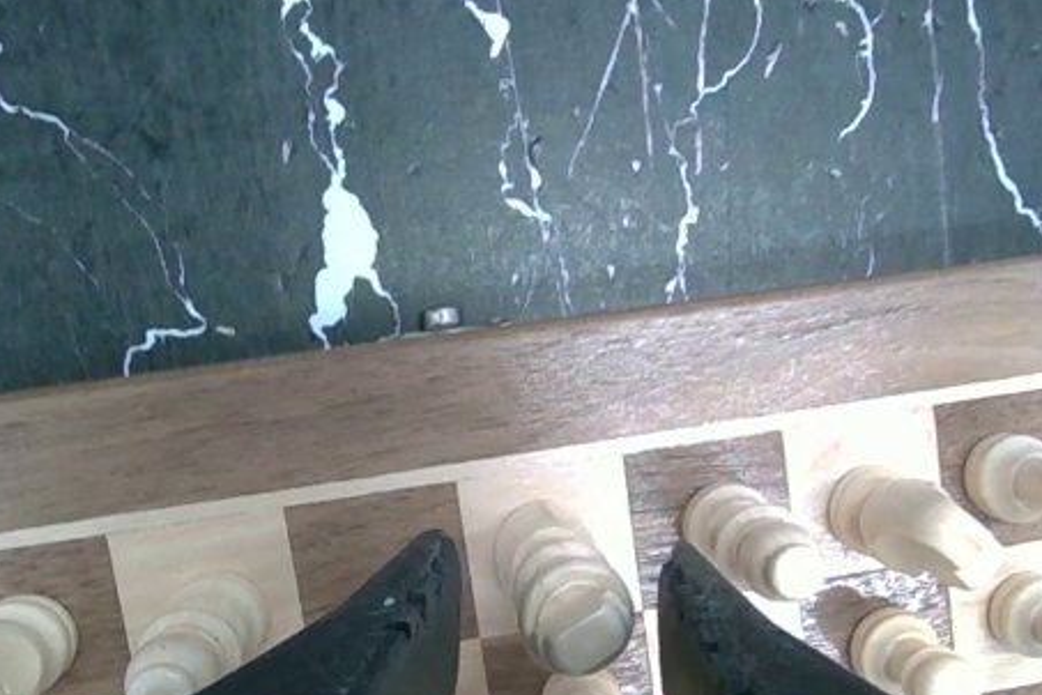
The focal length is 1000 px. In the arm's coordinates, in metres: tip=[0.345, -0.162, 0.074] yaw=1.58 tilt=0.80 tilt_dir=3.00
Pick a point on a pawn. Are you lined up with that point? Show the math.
Pawn: pixel (1038, 622)
Where the gripper would land, going straight down: (539, 535)
Error right in the picture ≈ 0.094 m
Error up in the picture ≈ -0.020 m
Picture right, in the arm's axes = (cos(yaw), sin(yaw)) = (cos(1.58), sin(1.58)) = (-0.009, 1.000)
Picture up, in the arm's axes = (-sin(yaw), cos(yaw)) = (-1.000, -0.009)
Move = error right × picture right + error up × picture up = 0.094 × (-0.009, 1.000) + (-0.020) × (-1.000, -0.009) = (0.019, 0.094) m
Goal = tip + move = (0.345, -0.162) + (0.019, 0.094) = (0.364, -0.068) m
Distance to move = √(0.019² + 0.094²) = 0.096 m
Lined up (within 0.02 m)? 0.096 ≥ 0.02, so no
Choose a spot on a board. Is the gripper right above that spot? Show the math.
Board: pixel (267, 468)
Where the gripper would land, going straight down: (539, 535)
Error right in the picture ≈ -0.046 m
Error up in the picture ≈ 0.010 m
Picture right, in the arm's axes = (cos(yaw), sin(yaw)) = (cos(1.58), sin(1.58)) = (-0.009, 1.000)
Picture up, in the arm's axes = (-sin(yaw), cos(yaw)) = (-1.000, -0.009)
Move = error right × picture right + error up × picture up = -0.046 × (-0.009, 1.000) + 0.010 × (-1.000, -0.009) = (-0.010, -0.046) m
Goal = tip + move = (0.345, -0.162) + (-0.010, -0.046) = (0.335, -0.208) m
Distance to move = √((-0.010)² + (-0.046)²) = 0.047 m
Lined up (within 0.02 m)? 0.047 ≥ 0.02, so no
